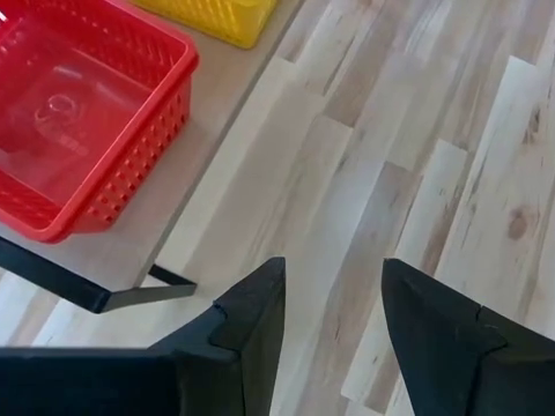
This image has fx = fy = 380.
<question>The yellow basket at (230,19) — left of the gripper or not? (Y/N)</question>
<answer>Y</answer>
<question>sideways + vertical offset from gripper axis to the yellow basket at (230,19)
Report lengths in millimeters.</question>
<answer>57mm to the left / 88mm up</answer>
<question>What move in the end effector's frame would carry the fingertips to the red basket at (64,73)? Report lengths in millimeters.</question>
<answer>165mm to the left / 58mm up / 154mm forward</answer>
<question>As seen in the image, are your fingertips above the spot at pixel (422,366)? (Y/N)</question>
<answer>Y</answer>
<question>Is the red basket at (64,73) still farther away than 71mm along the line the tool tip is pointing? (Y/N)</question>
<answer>Y</answer>
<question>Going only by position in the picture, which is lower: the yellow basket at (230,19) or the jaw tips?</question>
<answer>the jaw tips</answer>
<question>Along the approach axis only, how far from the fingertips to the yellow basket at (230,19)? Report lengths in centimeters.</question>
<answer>15.7cm</answer>
